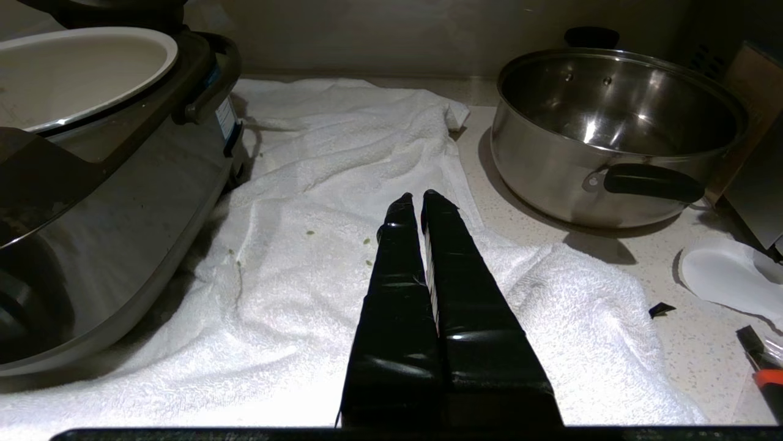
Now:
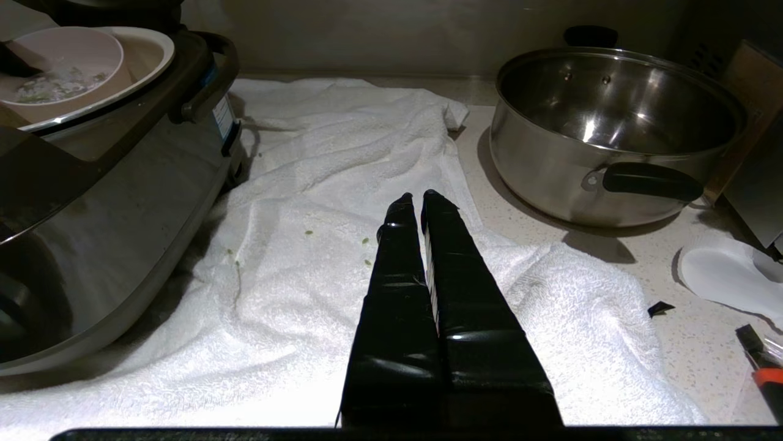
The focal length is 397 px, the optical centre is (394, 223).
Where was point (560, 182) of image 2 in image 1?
[561, 183]
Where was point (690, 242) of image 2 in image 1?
[691, 243]
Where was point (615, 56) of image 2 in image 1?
[616, 57]
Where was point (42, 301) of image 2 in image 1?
[45, 301]
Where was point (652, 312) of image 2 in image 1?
[653, 313]
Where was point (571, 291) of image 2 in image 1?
[572, 292]
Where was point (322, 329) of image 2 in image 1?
[323, 330]
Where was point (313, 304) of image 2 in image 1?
[314, 304]
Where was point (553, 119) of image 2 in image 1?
[554, 120]
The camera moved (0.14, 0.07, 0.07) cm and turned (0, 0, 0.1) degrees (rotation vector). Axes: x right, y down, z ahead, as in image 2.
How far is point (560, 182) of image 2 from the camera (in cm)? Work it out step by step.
In image 1: (561, 183)
Lens distortion: small
Corrected for the turn = (561, 183) rotated by (0, 0, -0.1) degrees = (561, 183)
Disparity in x = 561 - 560 = 1 px, too small to triangulate
Estimated depth: about 40.8 cm
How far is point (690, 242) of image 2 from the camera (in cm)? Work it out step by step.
In image 1: (691, 243)
Lens distortion: small
Corrected for the turn = (691, 243) rotated by (0, 0, -0.1) degrees = (691, 242)
Disparity in x = 691 - 690 = 1 px, too small to triangulate
Estimated depth: about 43.8 cm
